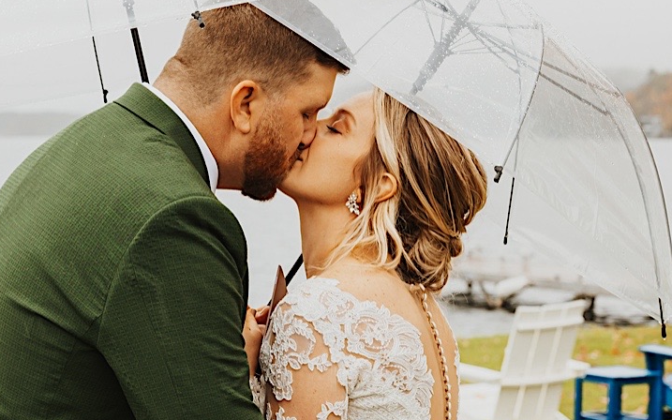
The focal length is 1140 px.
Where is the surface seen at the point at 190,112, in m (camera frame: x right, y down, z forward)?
(-0.30, -0.20, 2.32)

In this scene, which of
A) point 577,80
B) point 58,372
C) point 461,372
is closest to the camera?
point 58,372

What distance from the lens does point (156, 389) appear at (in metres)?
2.02

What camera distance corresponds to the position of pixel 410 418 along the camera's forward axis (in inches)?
109

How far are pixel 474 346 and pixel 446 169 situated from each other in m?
13.9

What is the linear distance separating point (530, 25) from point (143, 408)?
1415mm

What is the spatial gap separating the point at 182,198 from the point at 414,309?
0.93 meters

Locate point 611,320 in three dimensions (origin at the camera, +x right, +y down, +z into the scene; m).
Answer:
(7.55, 3.04, 32.18)

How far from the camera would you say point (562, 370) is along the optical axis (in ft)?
31.2

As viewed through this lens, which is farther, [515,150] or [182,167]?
[515,150]

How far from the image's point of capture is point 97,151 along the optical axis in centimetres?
220

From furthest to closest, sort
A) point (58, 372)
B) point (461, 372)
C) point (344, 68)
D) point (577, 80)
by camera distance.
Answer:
point (461, 372) → point (577, 80) → point (344, 68) → point (58, 372)

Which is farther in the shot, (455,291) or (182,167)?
(455,291)

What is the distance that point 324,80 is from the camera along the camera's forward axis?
2464mm

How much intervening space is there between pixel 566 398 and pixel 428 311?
9915 mm

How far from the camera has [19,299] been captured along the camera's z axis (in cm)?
215

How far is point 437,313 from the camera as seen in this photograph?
295 centimetres

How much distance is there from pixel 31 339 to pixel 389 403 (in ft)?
3.08

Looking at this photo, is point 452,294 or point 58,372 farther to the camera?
point 452,294

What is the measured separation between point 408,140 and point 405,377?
586 millimetres

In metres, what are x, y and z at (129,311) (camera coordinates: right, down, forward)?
(-0.37, 0.18, 2.04)

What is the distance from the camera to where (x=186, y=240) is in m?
2.06

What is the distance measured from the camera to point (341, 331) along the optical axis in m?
2.63
